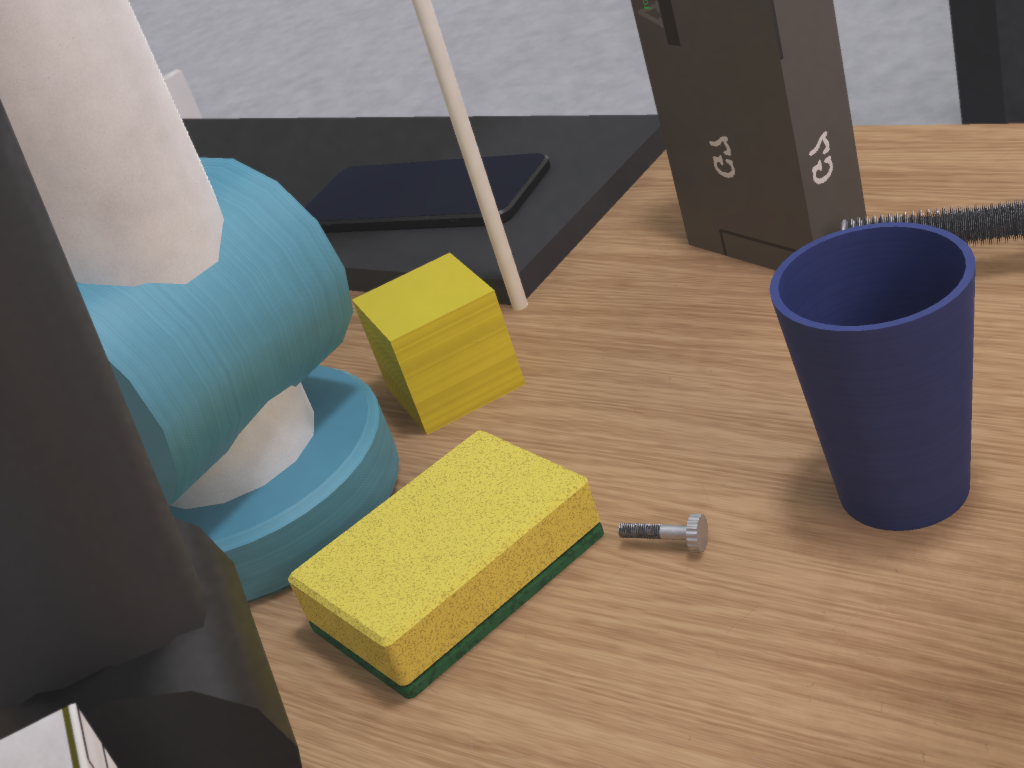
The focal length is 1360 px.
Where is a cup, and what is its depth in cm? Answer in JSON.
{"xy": [886, 371], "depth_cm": 44.4}
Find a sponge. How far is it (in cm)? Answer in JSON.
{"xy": [446, 560], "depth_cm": 50.2}
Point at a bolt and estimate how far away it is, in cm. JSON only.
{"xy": [671, 532], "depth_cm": 51.3}
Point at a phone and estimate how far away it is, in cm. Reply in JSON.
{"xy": [423, 194], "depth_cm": 79.3}
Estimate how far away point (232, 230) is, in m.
0.540
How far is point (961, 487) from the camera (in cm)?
48.8
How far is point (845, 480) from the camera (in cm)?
49.1
